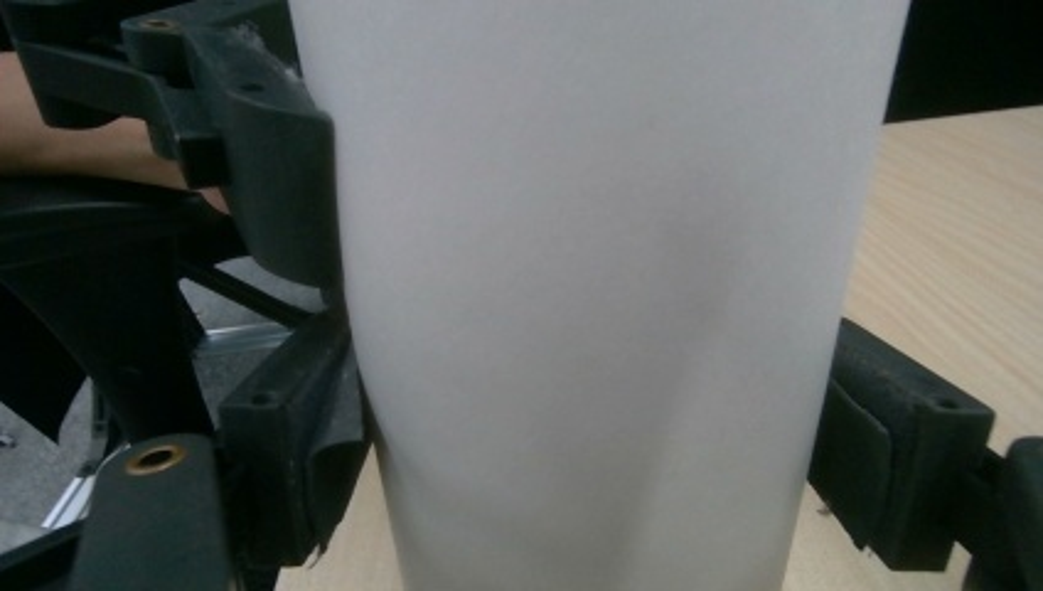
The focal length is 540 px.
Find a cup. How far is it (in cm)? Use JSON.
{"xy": [603, 296], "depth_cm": 5.0}
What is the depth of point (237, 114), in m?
0.062
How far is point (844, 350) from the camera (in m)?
0.079
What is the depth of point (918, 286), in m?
0.267
